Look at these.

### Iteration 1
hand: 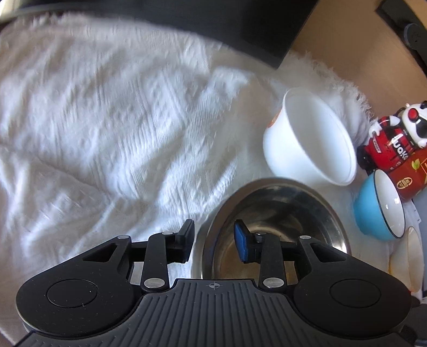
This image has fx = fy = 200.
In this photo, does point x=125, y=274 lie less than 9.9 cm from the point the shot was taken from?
Yes.

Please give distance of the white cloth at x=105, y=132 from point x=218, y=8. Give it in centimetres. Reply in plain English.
Taking depth into account, the white cloth at x=105, y=132 and point x=218, y=8 are 22.3 cm apart.

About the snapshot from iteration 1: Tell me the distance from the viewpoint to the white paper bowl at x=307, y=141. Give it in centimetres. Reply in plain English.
The white paper bowl at x=307, y=141 sits 28.8 cm from the camera.


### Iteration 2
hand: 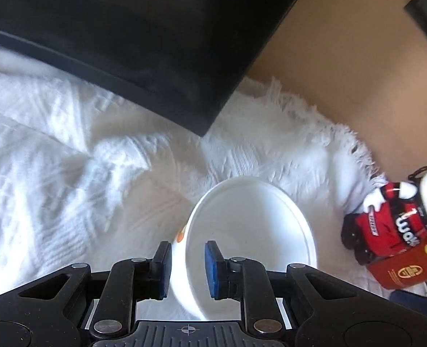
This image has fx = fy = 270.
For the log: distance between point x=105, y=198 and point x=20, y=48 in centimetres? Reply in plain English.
The vector from point x=105, y=198 to point x=20, y=48 has a length of 16.5 cm.


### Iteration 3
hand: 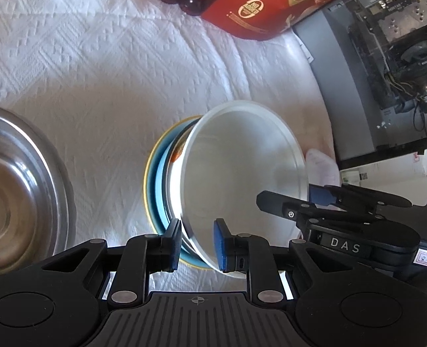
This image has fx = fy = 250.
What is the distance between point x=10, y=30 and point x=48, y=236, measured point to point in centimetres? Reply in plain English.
The distance separating point x=10, y=30 and point x=48, y=236 is roughly 24.0 cm.

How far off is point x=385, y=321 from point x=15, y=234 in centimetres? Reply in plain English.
The direct distance between point x=15, y=234 and point x=385, y=321 works out to 26.0 cm.

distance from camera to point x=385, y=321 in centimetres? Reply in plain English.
The depth of point x=385, y=321 is 4.5 cm.


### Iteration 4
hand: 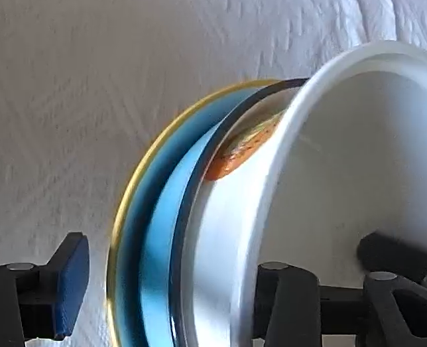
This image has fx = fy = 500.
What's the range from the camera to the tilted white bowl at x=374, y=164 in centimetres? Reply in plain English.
The z-distance from the camera to the tilted white bowl at x=374, y=164 is 18.3 cm.

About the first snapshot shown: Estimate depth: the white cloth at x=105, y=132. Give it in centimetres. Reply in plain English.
The depth of the white cloth at x=105, y=132 is 20.9 cm.

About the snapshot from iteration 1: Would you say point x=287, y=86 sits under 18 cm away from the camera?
No.

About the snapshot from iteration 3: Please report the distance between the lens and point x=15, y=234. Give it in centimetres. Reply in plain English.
Seen from the camera, point x=15, y=234 lies at a depth of 17.0 cm.

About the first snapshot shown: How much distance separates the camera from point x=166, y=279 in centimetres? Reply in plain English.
From the lens, point x=166, y=279 is about 6.2 cm away.

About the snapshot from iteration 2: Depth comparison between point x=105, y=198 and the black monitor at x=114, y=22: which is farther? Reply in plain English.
Of point x=105, y=198 and the black monitor at x=114, y=22, the one sitting further away is point x=105, y=198.

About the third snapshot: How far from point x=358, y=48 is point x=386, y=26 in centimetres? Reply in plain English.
Straight-line distance, point x=386, y=26 to point x=358, y=48: 8.2 cm.

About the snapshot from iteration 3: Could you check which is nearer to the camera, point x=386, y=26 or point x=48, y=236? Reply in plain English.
Depth-wise, of point x=386, y=26 and point x=48, y=236, the nearer is point x=48, y=236.

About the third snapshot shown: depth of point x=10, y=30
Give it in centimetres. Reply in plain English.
From where the picture was taken, point x=10, y=30 is about 17.7 cm away.

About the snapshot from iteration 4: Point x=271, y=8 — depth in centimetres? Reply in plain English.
Relative to the camera, point x=271, y=8 sits at a depth of 28.9 cm.

